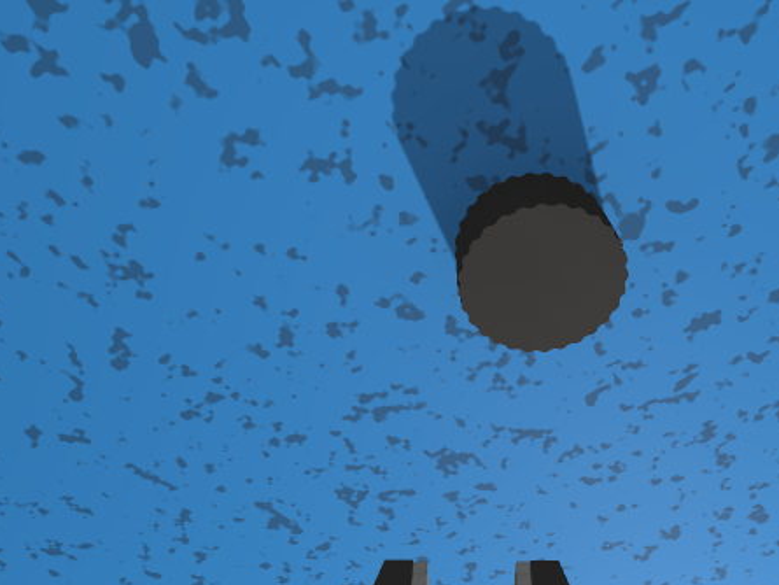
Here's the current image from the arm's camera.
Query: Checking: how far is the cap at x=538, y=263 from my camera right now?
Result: around 15.8 centimetres
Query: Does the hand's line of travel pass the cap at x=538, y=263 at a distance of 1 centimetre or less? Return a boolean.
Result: false
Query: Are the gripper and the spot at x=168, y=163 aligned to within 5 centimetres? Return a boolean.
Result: false
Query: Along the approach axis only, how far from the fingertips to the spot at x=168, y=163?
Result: around 9.6 centimetres
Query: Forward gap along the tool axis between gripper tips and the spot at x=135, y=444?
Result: around 9.4 centimetres
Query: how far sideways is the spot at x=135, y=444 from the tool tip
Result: left: 12.4 centimetres
